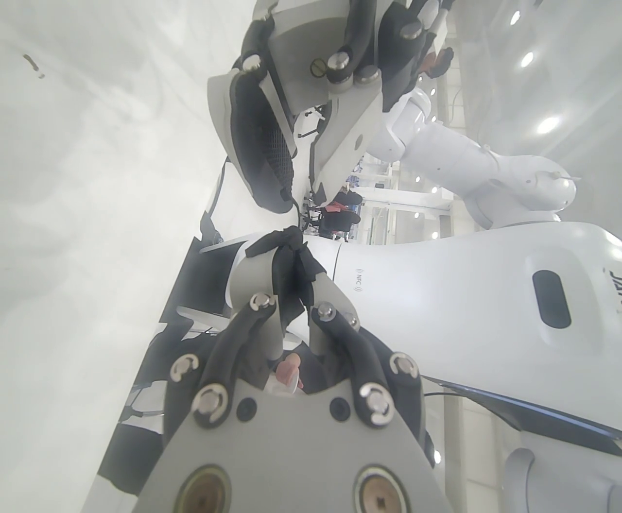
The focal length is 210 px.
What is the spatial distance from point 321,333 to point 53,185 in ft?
0.753

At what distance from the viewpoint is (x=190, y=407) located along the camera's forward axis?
6.2 centimetres

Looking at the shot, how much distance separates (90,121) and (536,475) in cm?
63.5

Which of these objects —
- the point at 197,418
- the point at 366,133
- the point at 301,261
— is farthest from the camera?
the point at 301,261

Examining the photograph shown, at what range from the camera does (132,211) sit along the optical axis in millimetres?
230

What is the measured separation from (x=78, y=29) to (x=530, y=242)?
1.730ft

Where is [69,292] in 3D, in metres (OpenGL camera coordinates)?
(-0.199, -0.032, -0.188)

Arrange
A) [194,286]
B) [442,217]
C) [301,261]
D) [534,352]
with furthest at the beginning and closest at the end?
[442,217] > [194,286] > [534,352] > [301,261]

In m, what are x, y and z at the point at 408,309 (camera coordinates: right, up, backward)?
(0.161, -0.081, -0.319)

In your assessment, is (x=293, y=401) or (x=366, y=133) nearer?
(x=293, y=401)

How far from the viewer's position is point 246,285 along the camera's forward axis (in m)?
0.110

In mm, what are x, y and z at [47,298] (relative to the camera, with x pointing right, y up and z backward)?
(-202, -35, -174)

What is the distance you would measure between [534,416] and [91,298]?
51.6 centimetres

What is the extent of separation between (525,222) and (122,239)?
0.582 meters

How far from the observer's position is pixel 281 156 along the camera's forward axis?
0.355ft

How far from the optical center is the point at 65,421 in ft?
0.672

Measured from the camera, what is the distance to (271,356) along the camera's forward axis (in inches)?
3.80

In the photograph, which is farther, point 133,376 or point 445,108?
point 445,108

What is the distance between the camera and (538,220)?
1.173ft

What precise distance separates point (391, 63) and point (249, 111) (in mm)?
59

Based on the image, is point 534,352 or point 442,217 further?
point 442,217

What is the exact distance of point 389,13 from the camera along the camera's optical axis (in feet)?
0.269

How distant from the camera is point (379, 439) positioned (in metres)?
0.053
